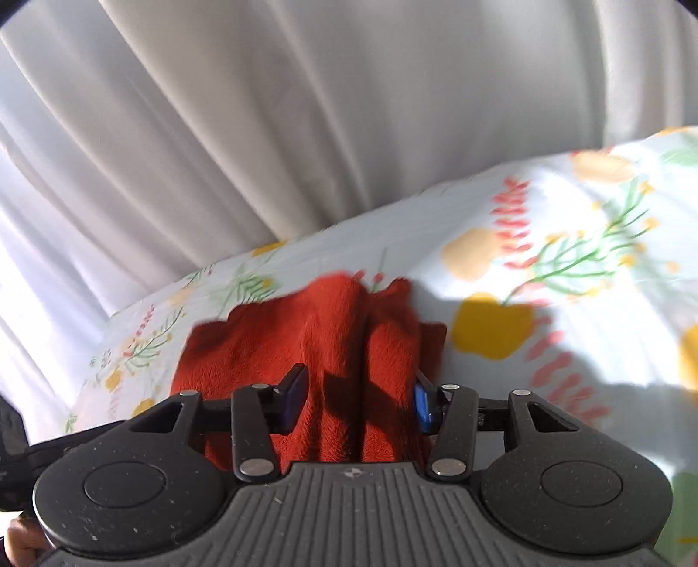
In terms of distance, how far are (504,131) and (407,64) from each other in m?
0.145

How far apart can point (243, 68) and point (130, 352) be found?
49.8cm

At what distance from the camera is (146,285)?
59.3cm

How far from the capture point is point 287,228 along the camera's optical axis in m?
0.445

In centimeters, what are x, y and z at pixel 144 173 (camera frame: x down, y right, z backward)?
(-18.5, -31.2, -38.3)

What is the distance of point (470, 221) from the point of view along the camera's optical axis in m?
0.292

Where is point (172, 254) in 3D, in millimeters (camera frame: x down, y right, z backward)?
(-82, -338, -532)

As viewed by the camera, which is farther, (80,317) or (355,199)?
(80,317)

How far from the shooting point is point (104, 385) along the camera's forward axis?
0.477 meters

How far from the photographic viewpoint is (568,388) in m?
0.163

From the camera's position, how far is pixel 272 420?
0.312ft

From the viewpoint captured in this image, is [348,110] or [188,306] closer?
[348,110]

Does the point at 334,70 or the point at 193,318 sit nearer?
the point at 334,70

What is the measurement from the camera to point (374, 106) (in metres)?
0.331

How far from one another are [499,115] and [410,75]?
0.387 feet

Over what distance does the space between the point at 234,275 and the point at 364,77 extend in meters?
0.311

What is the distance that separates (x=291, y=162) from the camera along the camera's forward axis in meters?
0.396
